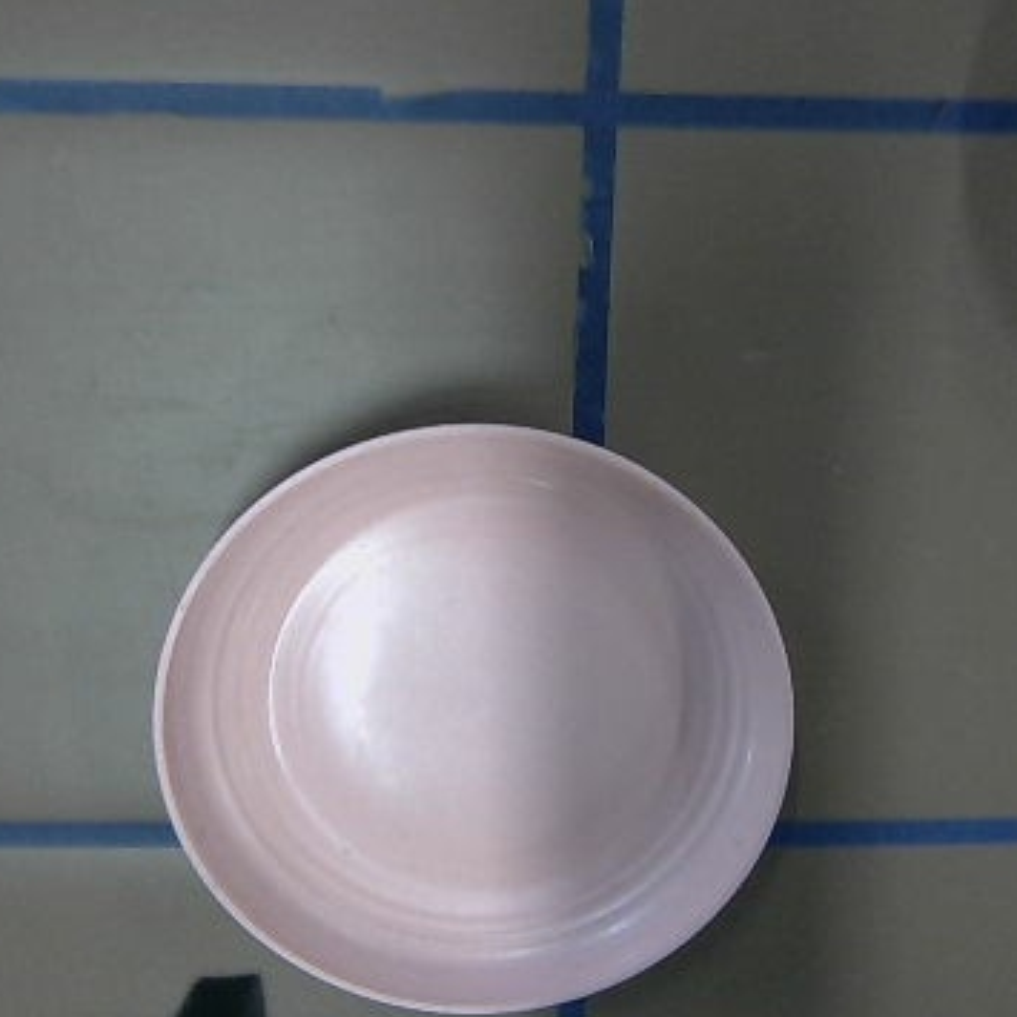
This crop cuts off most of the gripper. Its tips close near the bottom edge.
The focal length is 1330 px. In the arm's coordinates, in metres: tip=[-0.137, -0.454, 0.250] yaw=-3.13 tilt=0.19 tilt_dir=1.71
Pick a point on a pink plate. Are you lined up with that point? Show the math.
Pink plate: at (474, 723)
Going straight down, the gripper lands at: (579, 459)
Gap right in the picture ≈ -0.035 m
Gap up in the picture ≈ -0.096 m
Picture right, in the arm's axes = (cos(yaw), sin(yaw)) = (cos(-3.13), sin(-3.13)) = (-1.000, -0.012)
Picture up, in the arm's axes = (-sin(yaw), cos(yaw)) = (0.012, -1.000)
Move = gap right × picture right + gap up × picture up = -0.035 × (-1.000, -0.012) + (-0.096) × (0.012, -1.000) = (0.034, 0.096) m
Goal = tip + move = (-0.137, -0.454) + (0.034, 0.096) = (-0.103, -0.358) m
Length of the move = √(0.034² + 0.096²) = 0.102 m
Lined up (within 0.02 m)? 0.102 ≥ 0.02, so no
